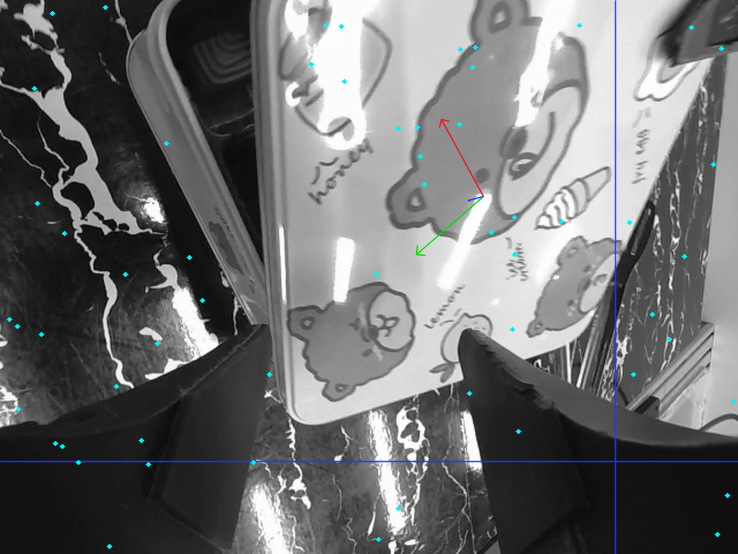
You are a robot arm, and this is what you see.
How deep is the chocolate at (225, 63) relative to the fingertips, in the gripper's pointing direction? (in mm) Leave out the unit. 96
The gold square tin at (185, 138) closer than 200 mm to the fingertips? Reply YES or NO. YES
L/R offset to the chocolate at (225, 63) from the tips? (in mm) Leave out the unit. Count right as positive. -56
